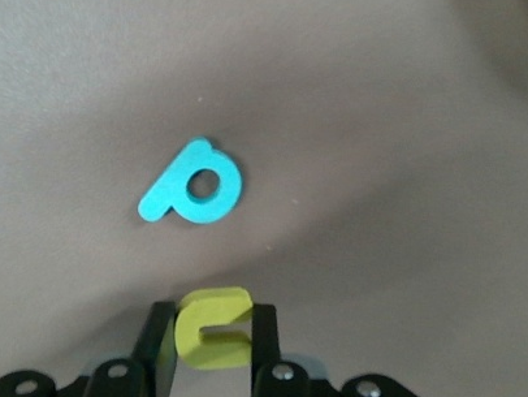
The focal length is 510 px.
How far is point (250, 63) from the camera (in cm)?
16.7
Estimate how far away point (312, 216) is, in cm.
17.8
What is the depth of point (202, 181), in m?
0.170
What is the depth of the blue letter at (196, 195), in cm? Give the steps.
Real size: about 2.4 cm
Edge pixels: (166, 170), (222, 217)
Apparent size = sqrt((222 - 166)^2 + (217 - 170)^2) = 73 px
Distance = focal length * real size / apparent size = 510 * 2.4 / 73 = 16.8 cm
